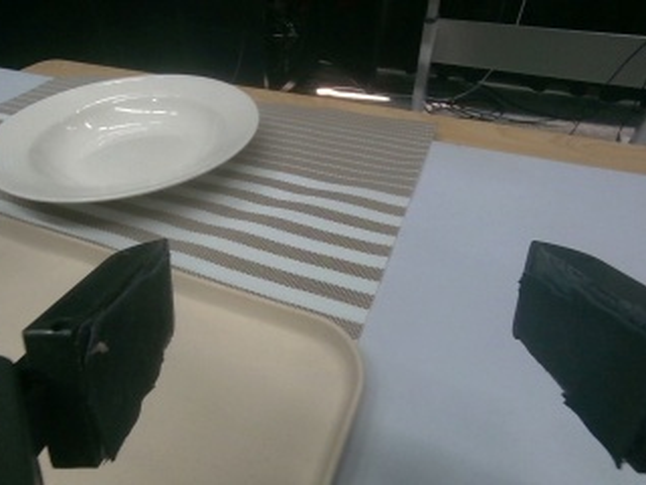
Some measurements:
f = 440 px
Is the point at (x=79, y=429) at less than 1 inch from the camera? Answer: no
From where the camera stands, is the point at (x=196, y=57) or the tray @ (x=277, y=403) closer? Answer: Looks like the tray @ (x=277, y=403).
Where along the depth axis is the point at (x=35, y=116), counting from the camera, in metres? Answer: The depth is 0.363 metres.
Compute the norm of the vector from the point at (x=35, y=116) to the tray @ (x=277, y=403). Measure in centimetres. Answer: Straight line: 33.3 centimetres.
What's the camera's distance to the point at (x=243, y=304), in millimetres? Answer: Its depth is about 240 millimetres.
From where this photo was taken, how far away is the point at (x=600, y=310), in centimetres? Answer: It's 7.0 centimetres away.
